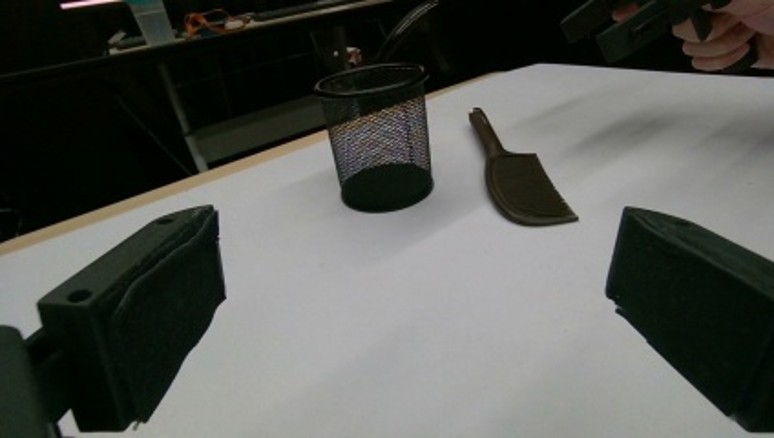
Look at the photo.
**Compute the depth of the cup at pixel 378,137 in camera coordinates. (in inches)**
11.7 in

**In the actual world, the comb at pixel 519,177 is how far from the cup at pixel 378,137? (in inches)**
4.9 in

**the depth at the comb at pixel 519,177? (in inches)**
13.0 in

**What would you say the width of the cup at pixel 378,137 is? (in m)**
0.077 m

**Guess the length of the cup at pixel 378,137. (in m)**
0.123 m

